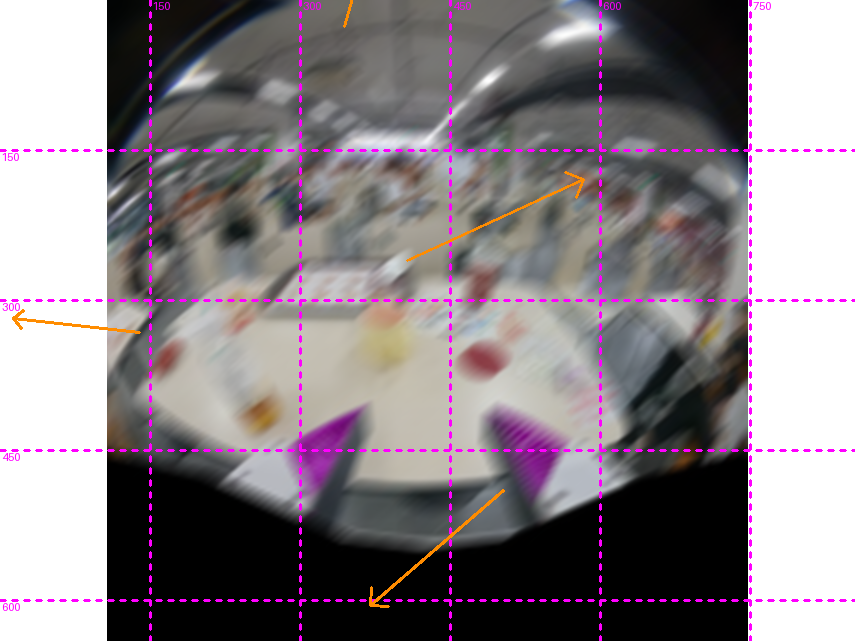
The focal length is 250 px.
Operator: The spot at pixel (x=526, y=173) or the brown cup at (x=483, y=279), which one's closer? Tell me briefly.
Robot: Going with the brown cup at (x=483, y=279).
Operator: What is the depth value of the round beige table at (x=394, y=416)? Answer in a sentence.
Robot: I'd say 0.378m.
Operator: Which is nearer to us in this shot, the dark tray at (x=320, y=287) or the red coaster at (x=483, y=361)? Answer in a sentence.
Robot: The red coaster sits closer.
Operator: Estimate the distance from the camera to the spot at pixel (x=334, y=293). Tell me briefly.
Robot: 0.661m.
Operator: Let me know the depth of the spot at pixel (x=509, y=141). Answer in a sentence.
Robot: That's 5.469m.
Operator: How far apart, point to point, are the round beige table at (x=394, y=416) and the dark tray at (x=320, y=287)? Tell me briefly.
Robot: Approximately 0.473m.
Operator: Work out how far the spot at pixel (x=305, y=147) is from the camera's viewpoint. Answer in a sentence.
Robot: The camera is 5.611m from the spot at pixel (x=305, y=147).
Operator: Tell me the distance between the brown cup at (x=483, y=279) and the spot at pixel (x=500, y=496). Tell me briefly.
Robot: Roughly 0.938m in a straight line.
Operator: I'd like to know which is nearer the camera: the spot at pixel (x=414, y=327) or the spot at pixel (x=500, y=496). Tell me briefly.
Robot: The spot at pixel (x=414, y=327).
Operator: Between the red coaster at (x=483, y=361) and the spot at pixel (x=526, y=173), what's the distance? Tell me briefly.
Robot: 7.351m
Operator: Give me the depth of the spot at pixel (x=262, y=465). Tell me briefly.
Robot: Somewhere near 0.071m.
